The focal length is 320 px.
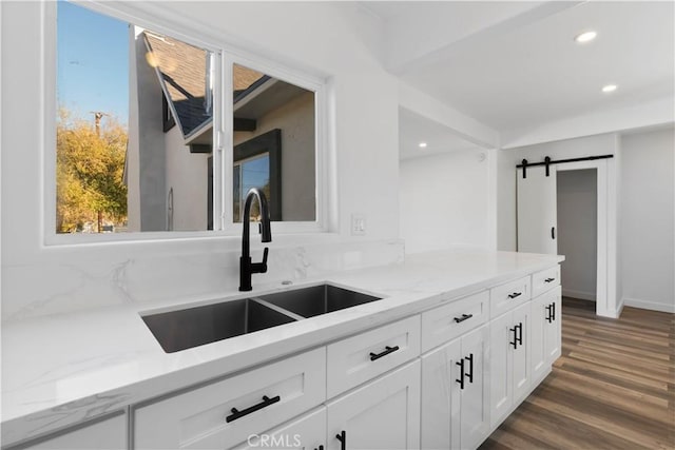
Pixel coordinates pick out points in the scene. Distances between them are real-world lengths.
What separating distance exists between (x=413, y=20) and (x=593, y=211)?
4.44 meters

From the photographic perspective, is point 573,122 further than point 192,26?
Yes

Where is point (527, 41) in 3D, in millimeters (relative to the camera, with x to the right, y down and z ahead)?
(1280, -1234, 2156)

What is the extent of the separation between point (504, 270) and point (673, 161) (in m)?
3.80

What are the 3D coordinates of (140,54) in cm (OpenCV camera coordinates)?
(-79, -69, 129)

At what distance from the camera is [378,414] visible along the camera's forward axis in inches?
40.4

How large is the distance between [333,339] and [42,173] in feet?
3.49

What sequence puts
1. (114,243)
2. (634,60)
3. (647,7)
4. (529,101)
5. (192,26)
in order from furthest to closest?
(529,101) > (634,60) > (647,7) > (192,26) > (114,243)

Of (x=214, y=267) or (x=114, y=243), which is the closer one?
(x=114, y=243)

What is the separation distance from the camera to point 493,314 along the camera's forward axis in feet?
5.28

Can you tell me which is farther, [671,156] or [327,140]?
[671,156]

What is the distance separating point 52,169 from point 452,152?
5097 millimetres

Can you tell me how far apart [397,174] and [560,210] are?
166 inches

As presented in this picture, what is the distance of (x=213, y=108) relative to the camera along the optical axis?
1.49 m

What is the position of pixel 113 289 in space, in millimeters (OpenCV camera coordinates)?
(-764, 219, 1093)

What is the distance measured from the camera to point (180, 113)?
1.44 m

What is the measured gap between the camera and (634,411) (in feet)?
6.45

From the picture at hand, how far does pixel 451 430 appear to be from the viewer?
1354mm

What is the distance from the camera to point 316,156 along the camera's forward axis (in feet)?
6.11

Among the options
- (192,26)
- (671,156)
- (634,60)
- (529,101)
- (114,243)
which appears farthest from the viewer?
(671,156)

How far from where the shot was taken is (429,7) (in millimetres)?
1905

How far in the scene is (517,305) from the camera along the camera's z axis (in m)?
1.82

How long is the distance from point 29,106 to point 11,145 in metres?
0.13
